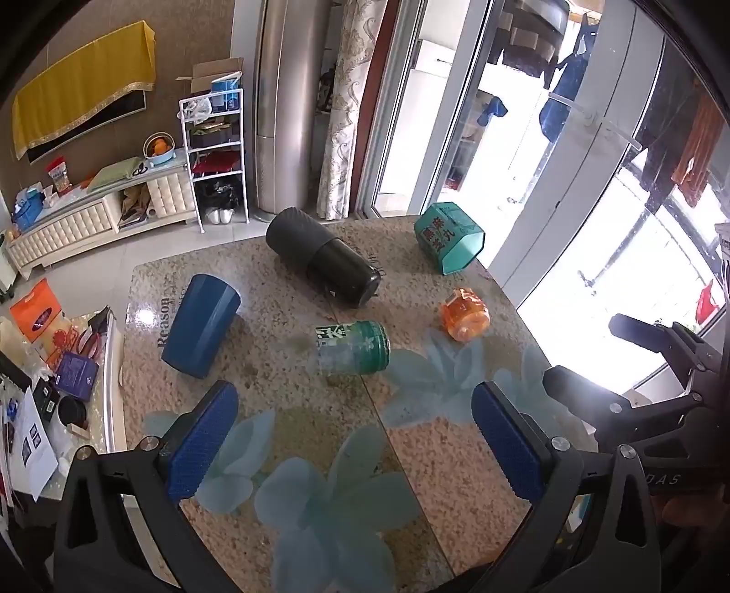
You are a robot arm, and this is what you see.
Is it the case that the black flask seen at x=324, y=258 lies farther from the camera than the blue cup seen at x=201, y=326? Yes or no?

yes

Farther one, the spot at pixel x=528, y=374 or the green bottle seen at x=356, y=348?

the spot at pixel x=528, y=374

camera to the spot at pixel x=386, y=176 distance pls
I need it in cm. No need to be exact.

about 169cm

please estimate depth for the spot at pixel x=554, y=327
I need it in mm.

about 764mm

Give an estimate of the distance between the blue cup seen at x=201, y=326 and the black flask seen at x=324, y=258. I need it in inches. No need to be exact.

about 7in

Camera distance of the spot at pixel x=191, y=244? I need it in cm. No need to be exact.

about 145cm

